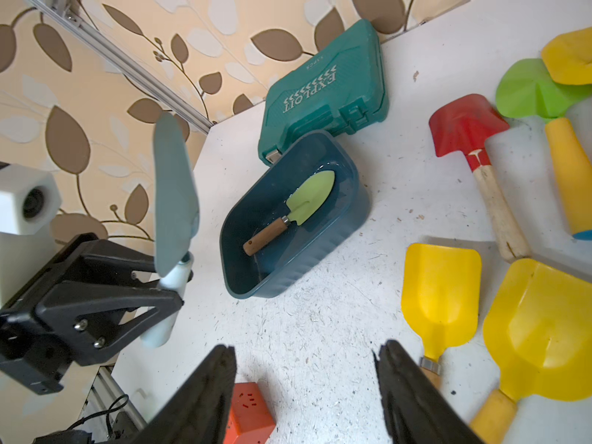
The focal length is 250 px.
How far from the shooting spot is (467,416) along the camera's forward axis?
8.20 inches

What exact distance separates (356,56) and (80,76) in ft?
2.343

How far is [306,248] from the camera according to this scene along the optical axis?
11.69 inches

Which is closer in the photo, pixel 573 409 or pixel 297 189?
pixel 573 409

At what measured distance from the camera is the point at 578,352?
17.3 centimetres

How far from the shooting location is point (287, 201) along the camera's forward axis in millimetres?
435

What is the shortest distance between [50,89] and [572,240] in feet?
3.193

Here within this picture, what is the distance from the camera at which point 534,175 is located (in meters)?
0.234

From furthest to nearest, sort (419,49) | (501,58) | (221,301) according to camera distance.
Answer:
(221,301), (419,49), (501,58)

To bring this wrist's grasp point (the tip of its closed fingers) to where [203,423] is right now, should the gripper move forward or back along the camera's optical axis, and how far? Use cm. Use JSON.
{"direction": "back", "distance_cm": 2.5}

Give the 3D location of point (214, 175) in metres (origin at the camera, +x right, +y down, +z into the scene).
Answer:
(-0.222, -0.120, 0.682)

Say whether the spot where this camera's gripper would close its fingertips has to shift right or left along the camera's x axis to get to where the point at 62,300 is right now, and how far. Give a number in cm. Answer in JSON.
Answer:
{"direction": "left", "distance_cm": 15.0}

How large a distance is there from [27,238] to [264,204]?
0.293m

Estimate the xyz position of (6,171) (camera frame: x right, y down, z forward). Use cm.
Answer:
(-18.4, -3.0, 16.1)

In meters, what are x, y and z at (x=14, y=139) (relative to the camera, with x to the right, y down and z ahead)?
(-0.634, -0.174, 0.569)

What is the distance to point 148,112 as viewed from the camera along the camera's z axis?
2.510 feet

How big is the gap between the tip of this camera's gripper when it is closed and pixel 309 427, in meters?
0.254

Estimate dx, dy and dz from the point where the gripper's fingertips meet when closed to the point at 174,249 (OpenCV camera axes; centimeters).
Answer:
(-8.0, -3.2, 6.4)

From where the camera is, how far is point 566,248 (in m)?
0.204

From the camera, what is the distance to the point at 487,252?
237mm

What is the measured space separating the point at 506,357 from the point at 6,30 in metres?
1.019

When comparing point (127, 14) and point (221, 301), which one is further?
point (127, 14)

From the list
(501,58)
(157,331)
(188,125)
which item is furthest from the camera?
(188,125)

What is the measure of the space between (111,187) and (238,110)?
0.416 m

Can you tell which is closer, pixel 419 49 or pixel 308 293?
pixel 308 293

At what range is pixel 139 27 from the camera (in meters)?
0.592

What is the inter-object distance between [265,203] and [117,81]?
62.8cm
